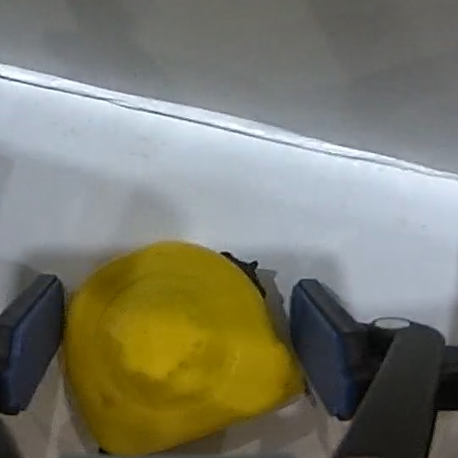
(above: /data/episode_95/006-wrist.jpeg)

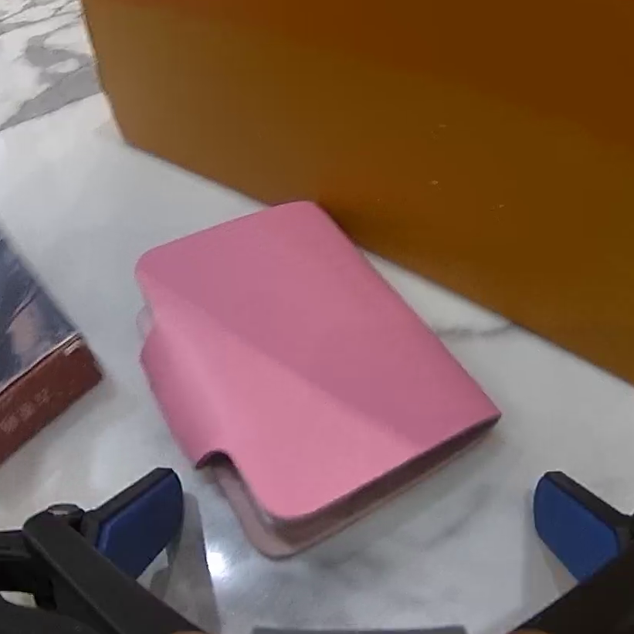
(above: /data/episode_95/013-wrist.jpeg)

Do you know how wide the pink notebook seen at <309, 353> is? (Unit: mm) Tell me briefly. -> To grasp the pink notebook seen at <309, 353>, the gripper must open about 75 millimetres.
